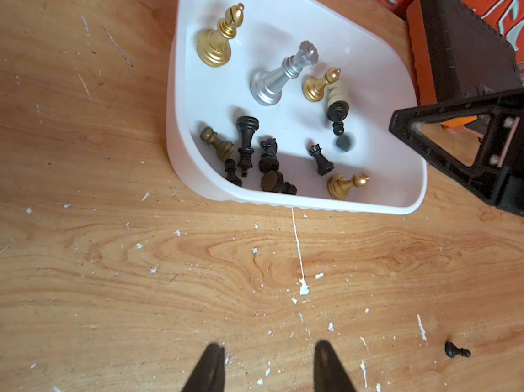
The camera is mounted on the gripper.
How far laterally do the gripper fingers have to travel to be aligned with the shallow white plastic tub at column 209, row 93, in centimetres? 5 left
How far is the shallow white plastic tub beyond where the jaws currently end, along the gripper axis, in centimetres? 20
The shallow white plastic tub relative to the end effector axis, up/down, as seen from the wrist camera, in centimetres? 3 up
